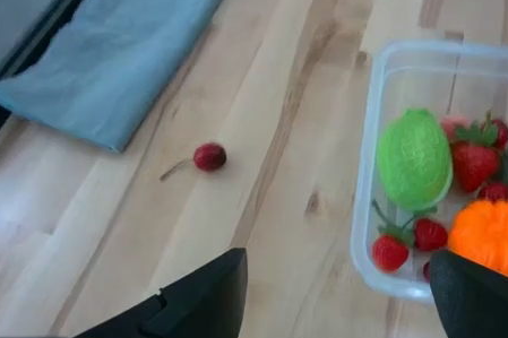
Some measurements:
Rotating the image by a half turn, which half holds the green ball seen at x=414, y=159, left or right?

left

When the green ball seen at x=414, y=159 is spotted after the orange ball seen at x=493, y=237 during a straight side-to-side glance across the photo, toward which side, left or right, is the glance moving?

left

